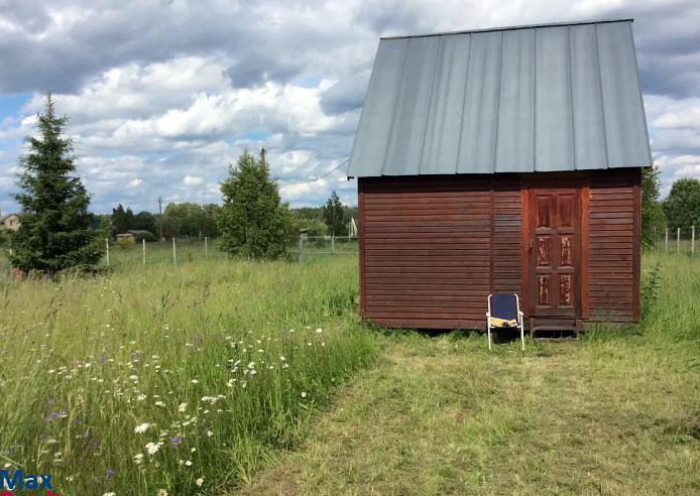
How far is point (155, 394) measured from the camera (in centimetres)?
455

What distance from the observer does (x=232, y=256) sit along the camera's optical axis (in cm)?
2161

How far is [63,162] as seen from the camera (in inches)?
641

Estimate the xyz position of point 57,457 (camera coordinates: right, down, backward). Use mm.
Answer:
(-1780, 1278, -3509)

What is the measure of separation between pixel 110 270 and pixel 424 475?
12.7 metres

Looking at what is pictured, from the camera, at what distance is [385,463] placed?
14.5 feet

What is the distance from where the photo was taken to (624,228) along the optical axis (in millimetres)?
8774

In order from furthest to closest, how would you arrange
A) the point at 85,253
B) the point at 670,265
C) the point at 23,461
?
the point at 85,253 > the point at 670,265 > the point at 23,461

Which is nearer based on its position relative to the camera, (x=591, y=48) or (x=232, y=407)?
(x=232, y=407)

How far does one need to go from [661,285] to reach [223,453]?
30.4 feet

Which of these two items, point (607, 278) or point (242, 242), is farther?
point (242, 242)

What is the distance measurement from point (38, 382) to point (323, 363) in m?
3.00

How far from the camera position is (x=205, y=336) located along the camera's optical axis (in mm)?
6016

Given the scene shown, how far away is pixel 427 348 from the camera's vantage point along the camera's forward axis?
8.68 metres

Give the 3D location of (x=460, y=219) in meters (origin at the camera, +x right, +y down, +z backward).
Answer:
(1.84, -0.48, -9.48)

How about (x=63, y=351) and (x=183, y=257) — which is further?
(x=183, y=257)

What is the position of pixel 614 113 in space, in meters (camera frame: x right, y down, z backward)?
(4.30, -2.19, -9.21)

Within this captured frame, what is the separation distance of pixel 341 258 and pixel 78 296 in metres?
12.0

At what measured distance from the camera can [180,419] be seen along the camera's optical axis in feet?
14.0

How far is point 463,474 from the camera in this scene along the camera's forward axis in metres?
4.16

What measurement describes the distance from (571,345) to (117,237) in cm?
5492

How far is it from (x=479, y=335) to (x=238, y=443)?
5.86 m

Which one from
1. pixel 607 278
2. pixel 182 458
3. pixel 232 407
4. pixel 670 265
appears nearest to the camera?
pixel 182 458
